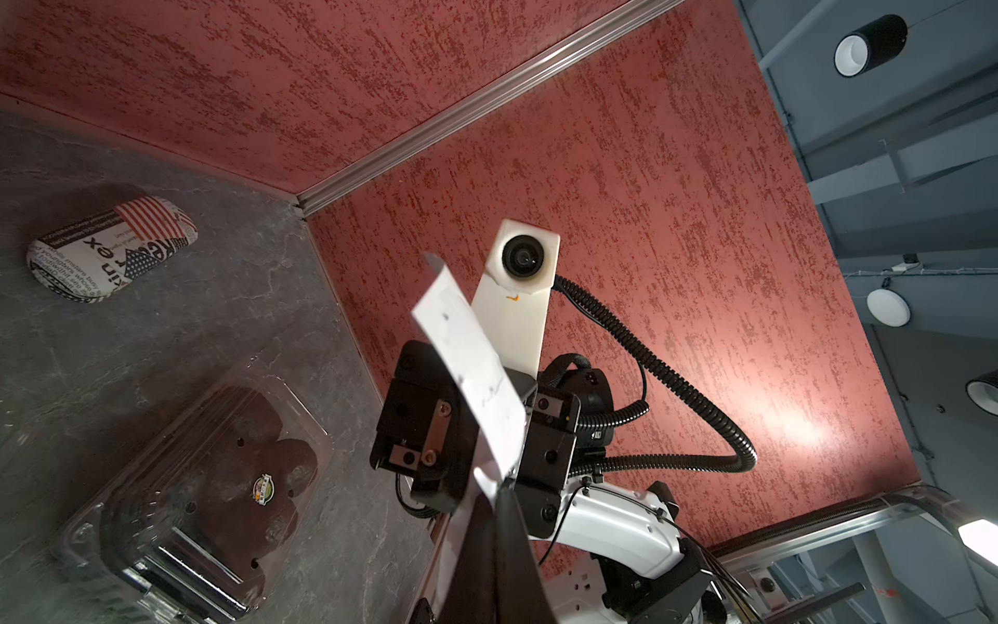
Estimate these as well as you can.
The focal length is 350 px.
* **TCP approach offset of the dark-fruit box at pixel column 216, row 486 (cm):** 14
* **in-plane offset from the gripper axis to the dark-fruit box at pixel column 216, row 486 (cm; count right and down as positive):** [-23, 17]
